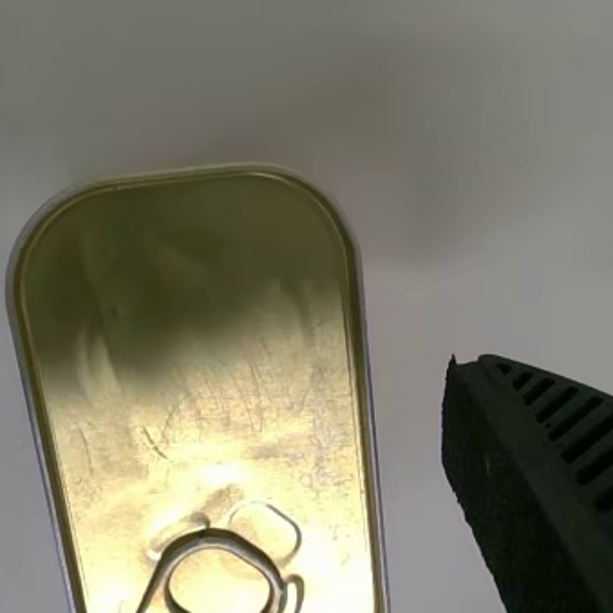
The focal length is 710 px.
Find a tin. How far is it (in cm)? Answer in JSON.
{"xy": [199, 371], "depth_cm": 11.5}
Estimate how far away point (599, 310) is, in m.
0.18
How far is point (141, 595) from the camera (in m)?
0.12
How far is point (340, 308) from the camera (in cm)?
11.5
